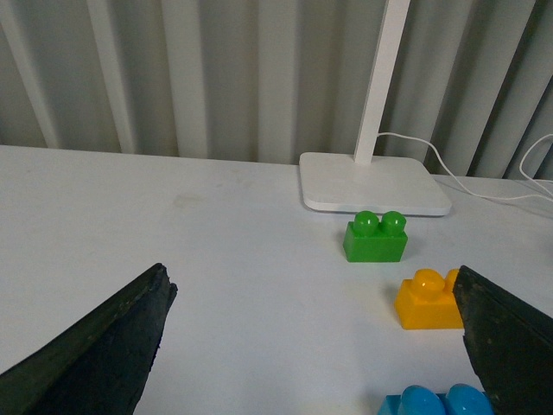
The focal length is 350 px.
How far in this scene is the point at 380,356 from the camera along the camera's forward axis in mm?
303

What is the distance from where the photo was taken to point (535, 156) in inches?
23.45

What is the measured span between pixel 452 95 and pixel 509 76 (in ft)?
0.29

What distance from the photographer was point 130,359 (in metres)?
0.08

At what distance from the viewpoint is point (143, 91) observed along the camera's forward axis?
2.035 ft

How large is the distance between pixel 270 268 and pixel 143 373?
309 mm

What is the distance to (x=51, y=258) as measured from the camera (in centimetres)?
38.9

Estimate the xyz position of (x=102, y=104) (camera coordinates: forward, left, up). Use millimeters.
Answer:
(640, 325, 203)

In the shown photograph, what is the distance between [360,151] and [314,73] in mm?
159

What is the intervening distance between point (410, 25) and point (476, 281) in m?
0.57

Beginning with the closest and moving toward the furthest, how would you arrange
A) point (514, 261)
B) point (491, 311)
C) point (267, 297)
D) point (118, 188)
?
point (491, 311) → point (267, 297) → point (514, 261) → point (118, 188)

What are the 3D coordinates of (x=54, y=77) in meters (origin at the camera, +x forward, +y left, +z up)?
(0.598, 0.389, 0.237)

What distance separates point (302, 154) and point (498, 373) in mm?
547

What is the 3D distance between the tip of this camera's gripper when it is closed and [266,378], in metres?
0.22

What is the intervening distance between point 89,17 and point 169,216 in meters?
0.37

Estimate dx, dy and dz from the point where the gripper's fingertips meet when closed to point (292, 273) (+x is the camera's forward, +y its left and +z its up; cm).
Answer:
(28.4, -0.8, -5.0)

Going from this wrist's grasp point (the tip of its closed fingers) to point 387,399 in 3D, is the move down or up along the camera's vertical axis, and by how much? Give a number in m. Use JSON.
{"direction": "down", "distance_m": 0.111}

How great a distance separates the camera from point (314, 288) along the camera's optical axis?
1.213 feet

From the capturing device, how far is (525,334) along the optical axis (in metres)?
0.07

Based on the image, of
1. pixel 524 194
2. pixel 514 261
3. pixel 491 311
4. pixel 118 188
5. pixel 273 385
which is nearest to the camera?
pixel 491 311

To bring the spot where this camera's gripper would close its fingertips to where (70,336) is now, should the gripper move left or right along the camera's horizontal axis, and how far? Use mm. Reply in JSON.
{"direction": "left", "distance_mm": 52}

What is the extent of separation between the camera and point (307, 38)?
555 mm

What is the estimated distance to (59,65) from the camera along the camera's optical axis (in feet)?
1.95

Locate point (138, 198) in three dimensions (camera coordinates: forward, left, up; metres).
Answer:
(0.501, 0.200, 0.021)

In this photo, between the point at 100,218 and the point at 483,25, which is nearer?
the point at 100,218

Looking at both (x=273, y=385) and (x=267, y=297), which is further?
(x=267, y=297)

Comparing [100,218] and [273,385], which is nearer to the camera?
[273,385]
